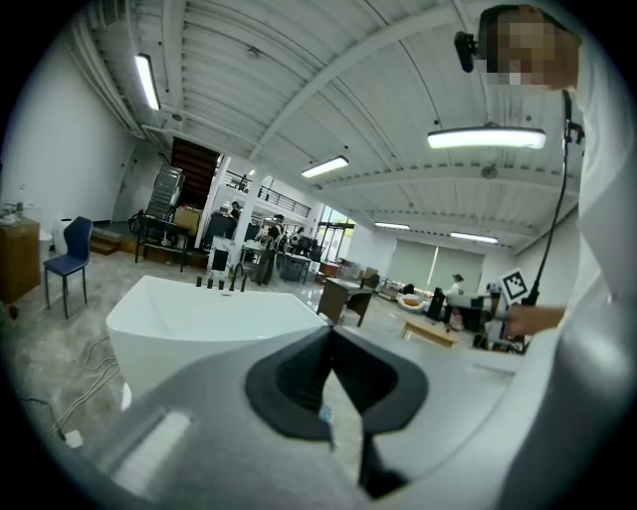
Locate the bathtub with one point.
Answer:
[189, 324]

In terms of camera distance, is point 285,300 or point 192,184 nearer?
point 285,300

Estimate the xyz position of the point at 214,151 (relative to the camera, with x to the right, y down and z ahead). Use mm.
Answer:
(-3448, -3232, 3604)

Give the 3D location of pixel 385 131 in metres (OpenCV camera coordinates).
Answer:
(1.021, -2.001, 1.965)

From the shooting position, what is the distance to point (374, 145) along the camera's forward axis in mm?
2389

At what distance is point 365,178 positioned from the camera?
3526mm

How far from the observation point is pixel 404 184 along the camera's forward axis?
11.003 ft

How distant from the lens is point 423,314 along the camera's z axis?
561.6 centimetres

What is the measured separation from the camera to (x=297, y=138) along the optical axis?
276.0 centimetres

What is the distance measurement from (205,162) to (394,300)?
9.70 m

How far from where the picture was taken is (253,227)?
15.039 ft

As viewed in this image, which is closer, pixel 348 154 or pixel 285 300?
pixel 285 300

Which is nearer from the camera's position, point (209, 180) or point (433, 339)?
point (433, 339)

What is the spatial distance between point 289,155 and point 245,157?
4.549ft

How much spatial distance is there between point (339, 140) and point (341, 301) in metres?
3.09

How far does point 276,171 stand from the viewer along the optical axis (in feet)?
14.37

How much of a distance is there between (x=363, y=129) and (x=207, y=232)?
4.77 m

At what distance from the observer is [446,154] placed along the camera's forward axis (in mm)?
1852
